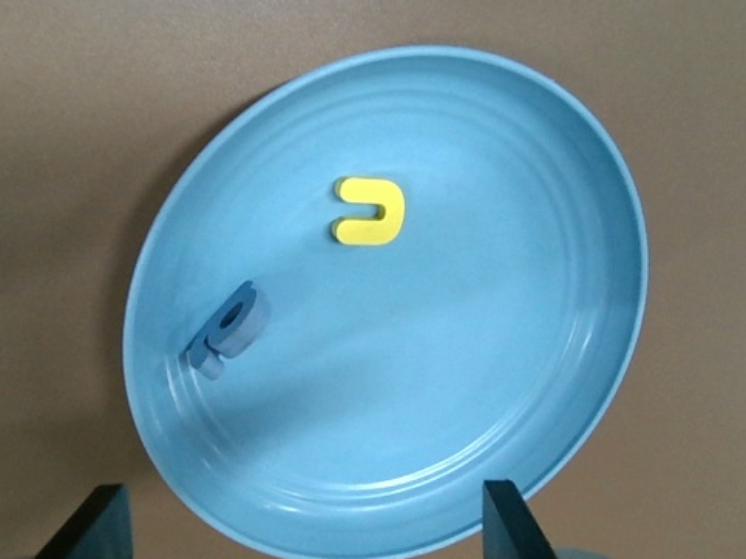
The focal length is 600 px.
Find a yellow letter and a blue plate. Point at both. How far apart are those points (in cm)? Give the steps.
Yellow letter: at (394, 212), depth ≈ 21.0 cm
Blue plate: at (498, 411), depth ≈ 25.6 cm
Gap across the image ≈ 9.4 cm
Depth gap = 25.6 − 21.0 = 4.6 cm
Distance = √(gap across the image² + depth gap²) = √(9.4² + 4.6²) = 10.5 cm
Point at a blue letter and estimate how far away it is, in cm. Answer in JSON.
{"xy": [229, 331], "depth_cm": 19.5}
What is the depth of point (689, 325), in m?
0.283
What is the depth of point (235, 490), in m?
0.223
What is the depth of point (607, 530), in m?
0.314
